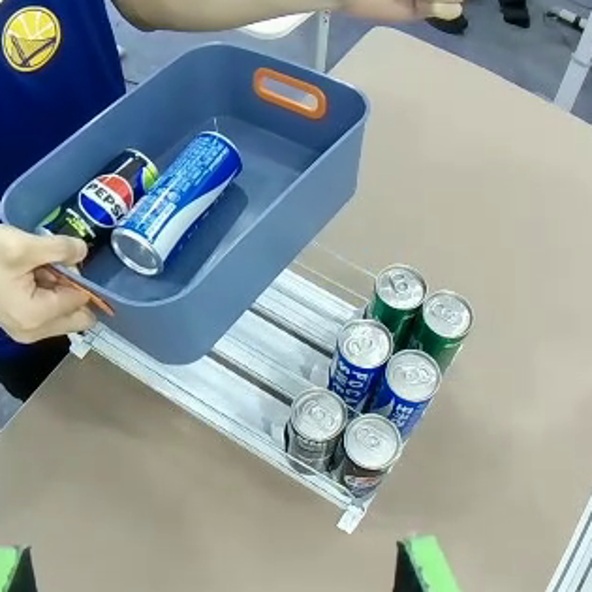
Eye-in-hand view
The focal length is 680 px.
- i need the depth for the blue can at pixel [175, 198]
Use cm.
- 53.0 cm.
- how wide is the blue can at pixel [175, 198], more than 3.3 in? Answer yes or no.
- No.
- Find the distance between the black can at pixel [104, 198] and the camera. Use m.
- 0.539 m.
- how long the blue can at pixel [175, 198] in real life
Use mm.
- 137 mm.
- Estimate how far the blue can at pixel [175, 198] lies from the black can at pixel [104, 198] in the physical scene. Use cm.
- 6.0 cm.
